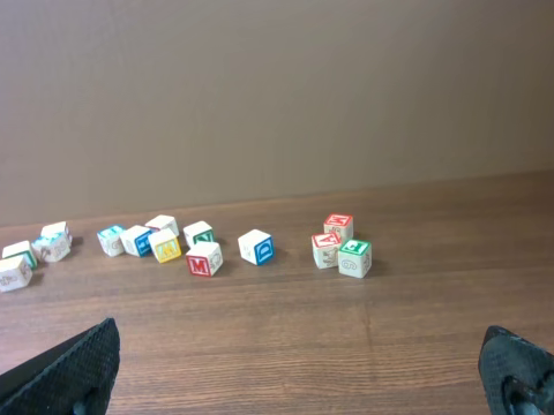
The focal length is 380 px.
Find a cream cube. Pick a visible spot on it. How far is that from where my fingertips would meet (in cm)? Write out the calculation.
Where the fingertips would meet: at (299, 344), depth ≈ 9.5 cm
Cream cube: at (9, 271), depth ≈ 46.0 cm
Ahead = object depth - fingertip depth = 46.0 - 9.5 = 36.5 cm
Right of the fingertips ≈ -36.0 cm
Down from the fingertips ≈ 4.5 cm
Total distance = √(ahead² + right² + down²) = √(36.5² + (-36.0)² + 4.5²) = 51.5 cm
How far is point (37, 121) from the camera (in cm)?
57.7
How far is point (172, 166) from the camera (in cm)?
61.7
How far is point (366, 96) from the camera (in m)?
0.58
